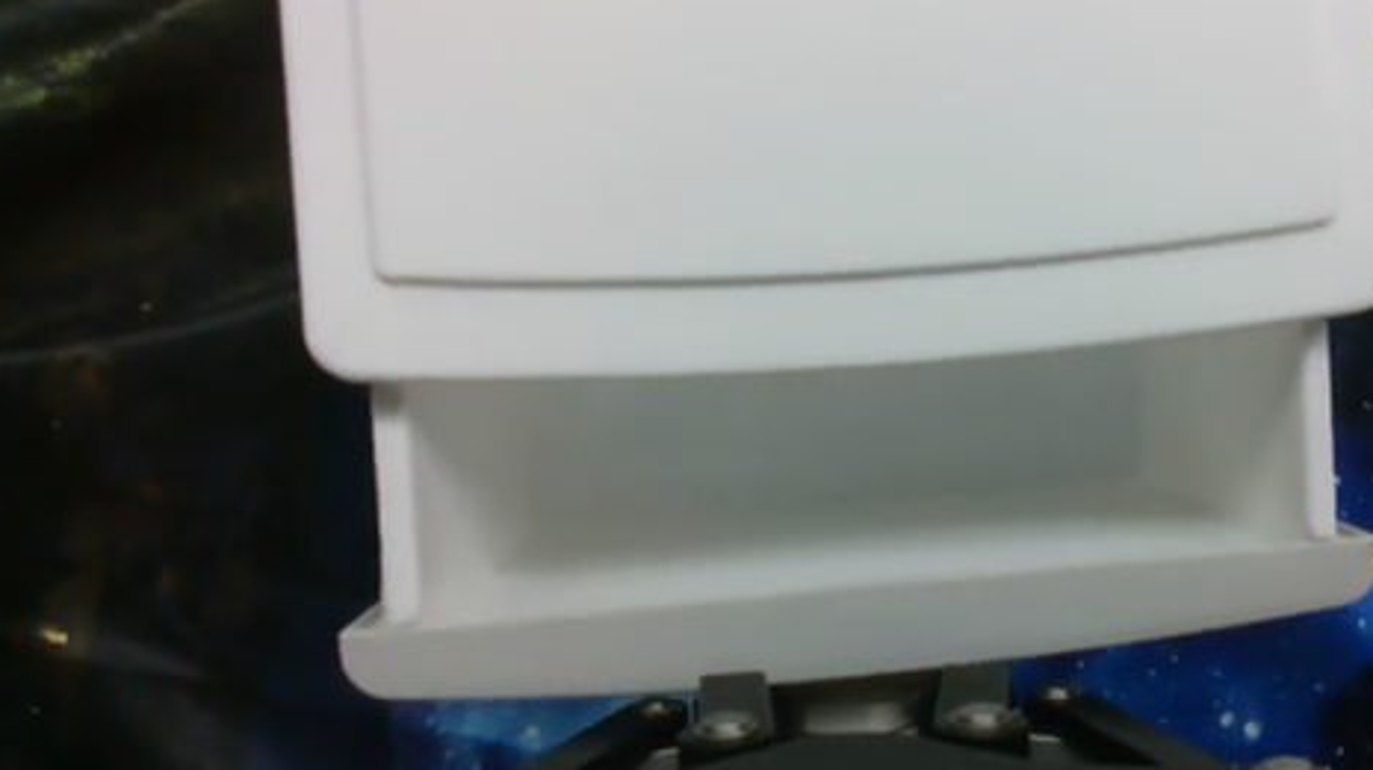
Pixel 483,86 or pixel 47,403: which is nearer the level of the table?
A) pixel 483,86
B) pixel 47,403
B
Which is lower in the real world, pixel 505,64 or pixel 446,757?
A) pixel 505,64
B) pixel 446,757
B
